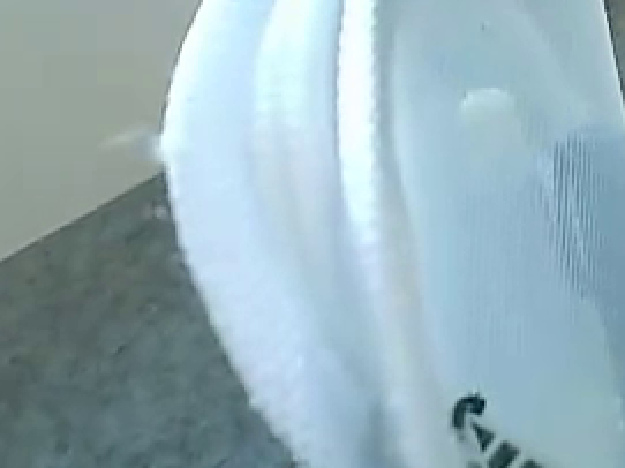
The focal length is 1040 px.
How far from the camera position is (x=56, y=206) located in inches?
33.42

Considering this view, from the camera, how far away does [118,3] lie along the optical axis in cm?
76.3

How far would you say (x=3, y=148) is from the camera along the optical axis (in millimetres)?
815

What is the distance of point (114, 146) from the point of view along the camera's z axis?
827 mm

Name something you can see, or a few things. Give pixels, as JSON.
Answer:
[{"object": "white zipper band", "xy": [305, 180]}]
